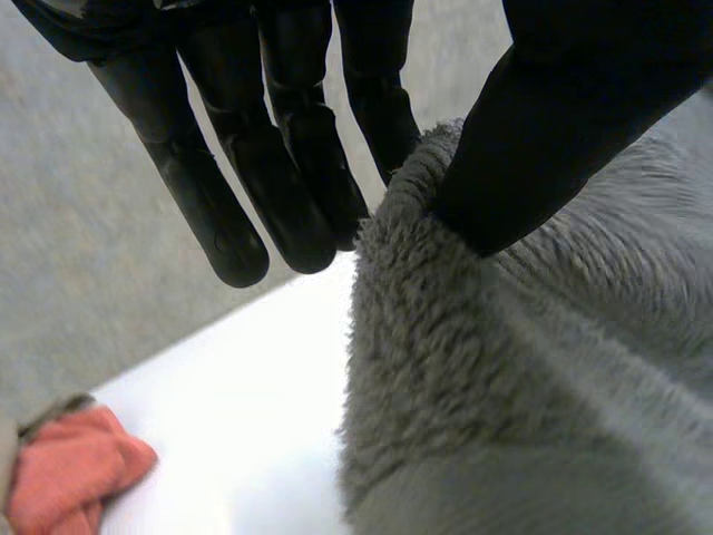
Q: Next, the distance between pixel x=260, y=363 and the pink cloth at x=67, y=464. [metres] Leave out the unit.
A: 0.201
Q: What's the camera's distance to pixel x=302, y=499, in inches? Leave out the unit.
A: 12.1
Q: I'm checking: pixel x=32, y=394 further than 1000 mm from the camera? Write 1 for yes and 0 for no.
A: 0
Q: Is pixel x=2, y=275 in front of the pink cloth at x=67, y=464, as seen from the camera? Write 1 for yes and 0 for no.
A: 0
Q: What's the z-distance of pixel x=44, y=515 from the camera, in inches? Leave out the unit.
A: 12.4
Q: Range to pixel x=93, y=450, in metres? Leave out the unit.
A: 0.378
